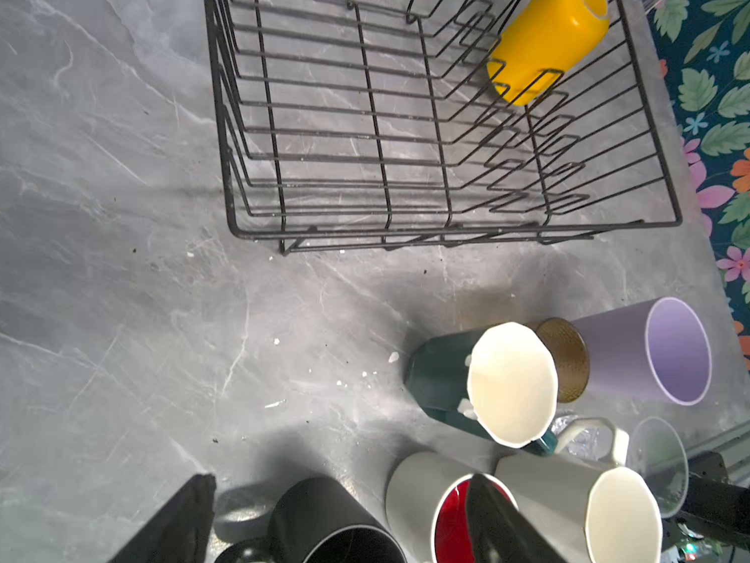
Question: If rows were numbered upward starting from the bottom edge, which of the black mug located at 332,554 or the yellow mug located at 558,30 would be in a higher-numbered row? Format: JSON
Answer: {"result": "the yellow mug"}

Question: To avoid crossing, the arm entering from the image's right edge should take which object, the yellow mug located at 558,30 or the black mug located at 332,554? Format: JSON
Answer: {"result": "the yellow mug"}

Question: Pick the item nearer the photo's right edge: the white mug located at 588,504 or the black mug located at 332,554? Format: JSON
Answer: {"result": "the white mug"}

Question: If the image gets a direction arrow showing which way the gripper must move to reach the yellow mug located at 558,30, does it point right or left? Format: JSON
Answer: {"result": "right"}

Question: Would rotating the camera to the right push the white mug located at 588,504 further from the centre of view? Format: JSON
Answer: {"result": "no"}

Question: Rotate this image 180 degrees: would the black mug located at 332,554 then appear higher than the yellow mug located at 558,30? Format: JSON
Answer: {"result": "yes"}

